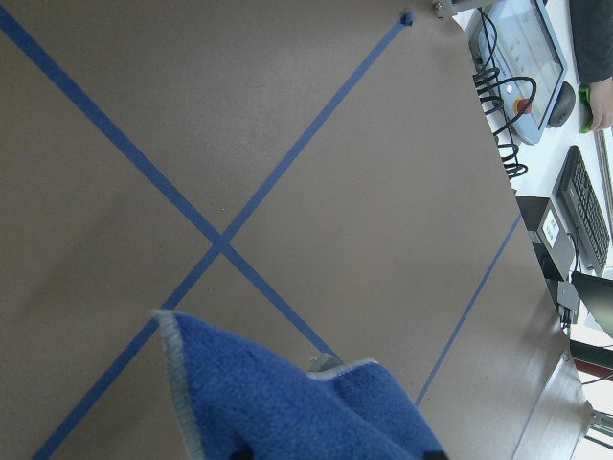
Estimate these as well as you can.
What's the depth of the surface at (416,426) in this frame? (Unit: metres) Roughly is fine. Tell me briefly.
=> The surface at (416,426) is at a depth of 0.24 m.
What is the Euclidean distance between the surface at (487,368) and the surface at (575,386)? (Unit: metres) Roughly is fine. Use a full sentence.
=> In the real scene, the surface at (487,368) and the surface at (575,386) are separated by 0.50 m, point to point.
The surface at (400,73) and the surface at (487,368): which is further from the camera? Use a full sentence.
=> Seen from the camera, of the surface at (400,73) and the surface at (487,368) the further one is the surface at (487,368).
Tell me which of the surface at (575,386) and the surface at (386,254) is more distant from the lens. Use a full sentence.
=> Between the surface at (575,386) and the surface at (386,254), the one lying at greater depth is the surface at (575,386).
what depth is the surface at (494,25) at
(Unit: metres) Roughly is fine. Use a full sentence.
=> The distance from the camera to the surface at (494,25) is 0.75 m.
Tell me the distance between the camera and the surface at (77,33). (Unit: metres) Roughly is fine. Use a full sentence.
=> The surface at (77,33) appears at a camera distance of 0.29 m.
